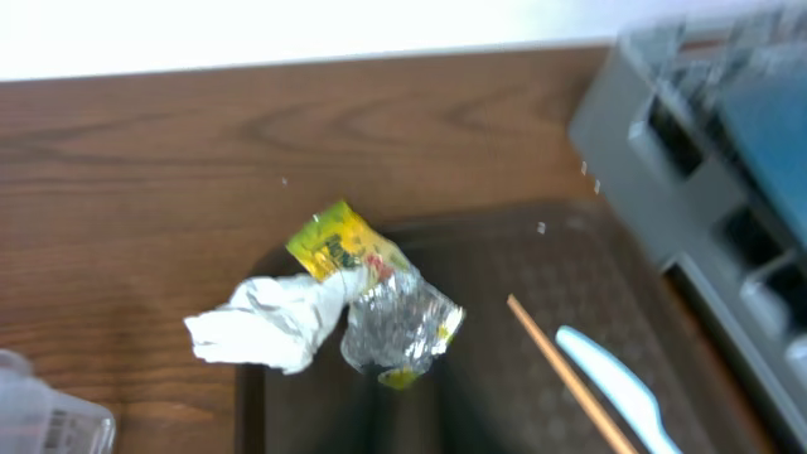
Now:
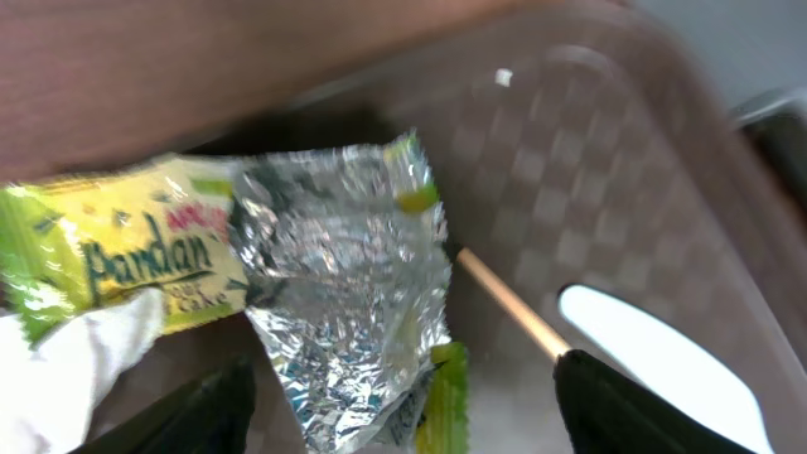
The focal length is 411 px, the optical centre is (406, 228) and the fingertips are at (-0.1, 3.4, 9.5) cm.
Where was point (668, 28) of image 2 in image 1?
[622, 220]
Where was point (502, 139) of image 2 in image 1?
[537, 257]
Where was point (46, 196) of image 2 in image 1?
[349, 219]
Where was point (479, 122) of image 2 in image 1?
[526, 247]
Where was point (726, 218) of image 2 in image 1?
[653, 318]
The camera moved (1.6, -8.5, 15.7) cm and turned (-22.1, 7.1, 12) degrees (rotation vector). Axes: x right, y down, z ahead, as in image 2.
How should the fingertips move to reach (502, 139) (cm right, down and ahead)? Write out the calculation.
In image 1: (537, 257)
Lens distortion: small
Corrected for the turn = (537, 257) rotated by (22.1, -7.1, -12) degrees = (475, 72)
Shift in y = 72 - 139 = -67 px
Pixels from centre = 72 - 228 = -156 px
Depth = (focal length * move down - pixels from centre * move ahead) / shift = (411 * (-8.5) - (-156) * 15.7) / (-67) = (-3493.5 - (-2449.2)) / (-67) = -1044.3 / (-67) = 15.6 cm
Right of the camera = (x - centre x) * depth / focal length = (502 - 406) * 15.6 / 411 = 3.6 cm
Down from the camera = (y - centre y) * depth / focal length = (139 - 228) * 15.6 / 411 = -3.4 cm
Offset = (right, down, depth) - fingertips = (3.6, -3.4, 15.6) - (-0.1, 3.4, 9.5) = (3.7, -6.8, 6.1) cm
Is that point where the fingertips would close? no
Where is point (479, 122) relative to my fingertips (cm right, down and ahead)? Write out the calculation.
In image 1: (526, 247)
Lens distortion: small
Corrected for the turn = (526, 247) rotated by (22.1, -7.1, -12) degrees = (463, 64)
Shift in y = 64 - 122 = -58 px
Pixels from centre = 64 - 228 = -164 px
Depth = (focal length * move down - pixels from centre * move ahead) / shift = (411 * (-8.5) - (-164) * 15.7) / (-58) = (-3493.5 - (-2574.8)) / (-58) = -918.7 / (-58) = 15.8 cm
Right of the camera = (x - centre x) * depth / focal length = (479 - 406) * 15.8 / 411 = 2.8 cm
Down from the camera = (y - centre y) * depth / focal length = (122 - 228) * 15.8 / 411 = -4.1 cm
Offset = (right, down, depth) - fingertips = (2.8, -4.1, 15.8) - (-0.1, 3.4, 9.5) = (2.9, -7.5, 6.3) cm
Is that point where the fingertips would close? no
